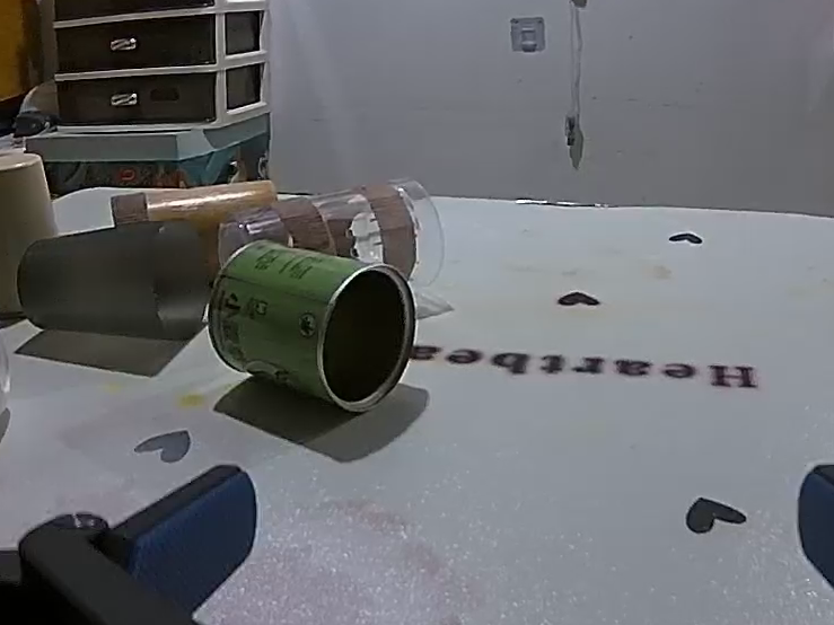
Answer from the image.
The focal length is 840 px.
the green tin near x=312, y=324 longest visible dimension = 10.7 cm
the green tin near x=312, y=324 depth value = 37.8 cm
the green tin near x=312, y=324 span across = 6.7 cm
